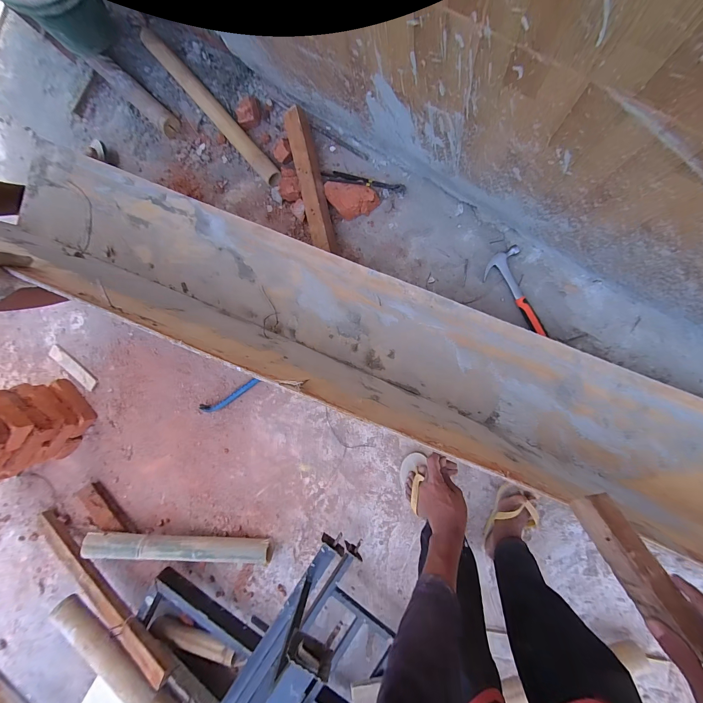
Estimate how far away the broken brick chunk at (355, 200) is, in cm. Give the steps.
Opposite edges: (325, 196), (380, 202)
True size ~ 15.6 cm
Size in pixels = sqrt((380 - 325)**2 + (202 - 196)**2) = 55 px
Focal length ~ 300 px
Depth = focal length * true size / size in pixels = 300 * 15.6 / 55 = 85.1 cm
